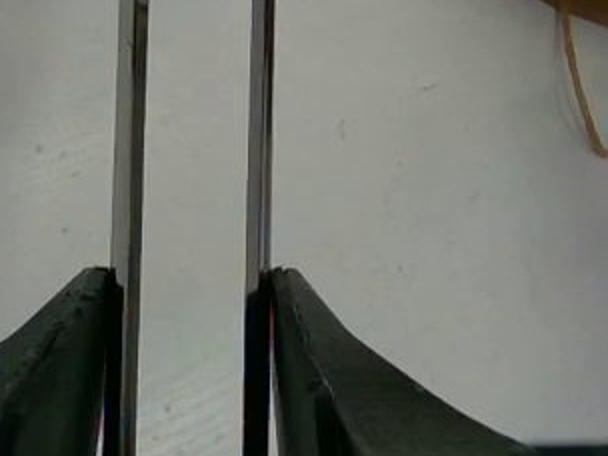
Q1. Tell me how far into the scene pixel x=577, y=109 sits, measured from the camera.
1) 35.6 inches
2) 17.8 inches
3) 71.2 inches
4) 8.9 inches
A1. 2

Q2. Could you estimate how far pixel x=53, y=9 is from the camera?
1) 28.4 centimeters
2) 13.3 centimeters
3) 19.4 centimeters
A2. 1

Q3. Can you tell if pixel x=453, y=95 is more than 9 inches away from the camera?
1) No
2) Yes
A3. 2

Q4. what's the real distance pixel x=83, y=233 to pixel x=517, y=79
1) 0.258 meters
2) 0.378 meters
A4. 1

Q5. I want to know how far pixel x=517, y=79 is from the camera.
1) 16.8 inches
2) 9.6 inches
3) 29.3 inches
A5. 1

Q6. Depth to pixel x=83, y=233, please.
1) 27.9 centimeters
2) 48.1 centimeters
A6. 1

